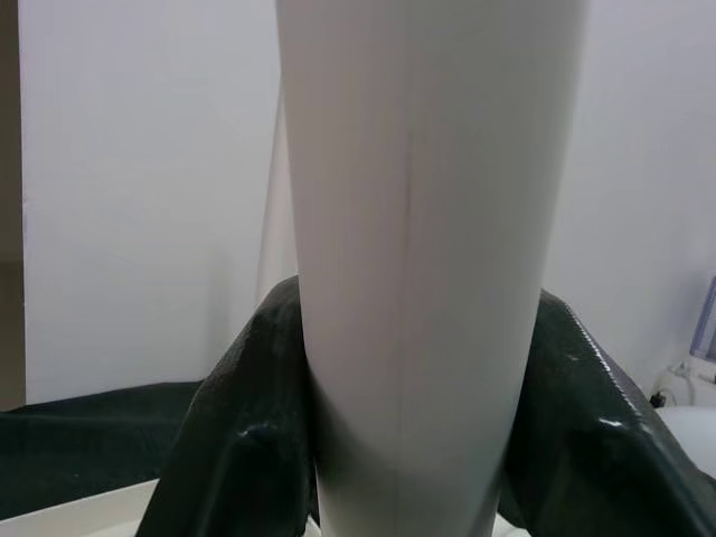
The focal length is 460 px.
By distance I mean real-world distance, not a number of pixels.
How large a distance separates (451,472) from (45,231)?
0.548 meters

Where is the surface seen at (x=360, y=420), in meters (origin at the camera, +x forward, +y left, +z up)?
(0.061, 0.000, -0.021)

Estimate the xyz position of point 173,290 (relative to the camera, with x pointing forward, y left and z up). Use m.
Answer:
(0.564, 0.233, -0.029)

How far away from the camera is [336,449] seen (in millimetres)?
65

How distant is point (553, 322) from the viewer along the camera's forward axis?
2.58 inches

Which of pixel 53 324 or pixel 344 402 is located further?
pixel 53 324

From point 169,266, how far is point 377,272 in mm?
555

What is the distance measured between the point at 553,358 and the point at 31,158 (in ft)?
1.816

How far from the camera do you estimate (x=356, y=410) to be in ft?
0.199

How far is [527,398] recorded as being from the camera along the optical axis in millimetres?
63

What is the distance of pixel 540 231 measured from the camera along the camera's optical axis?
57 millimetres

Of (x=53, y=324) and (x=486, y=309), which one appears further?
(x=53, y=324)

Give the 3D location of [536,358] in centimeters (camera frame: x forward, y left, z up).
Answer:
(6.3, -2.4, -1.3)

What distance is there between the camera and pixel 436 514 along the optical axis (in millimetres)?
65

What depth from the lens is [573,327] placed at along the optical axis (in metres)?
0.065

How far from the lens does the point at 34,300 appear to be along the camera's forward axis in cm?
48.8

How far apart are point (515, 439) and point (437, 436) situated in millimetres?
13

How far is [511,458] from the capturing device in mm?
66

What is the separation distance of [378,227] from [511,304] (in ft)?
0.063
